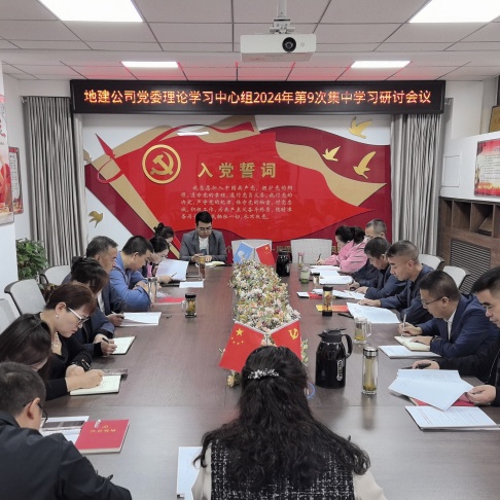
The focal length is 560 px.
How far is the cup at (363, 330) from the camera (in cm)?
322.3
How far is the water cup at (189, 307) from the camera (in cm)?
375.2
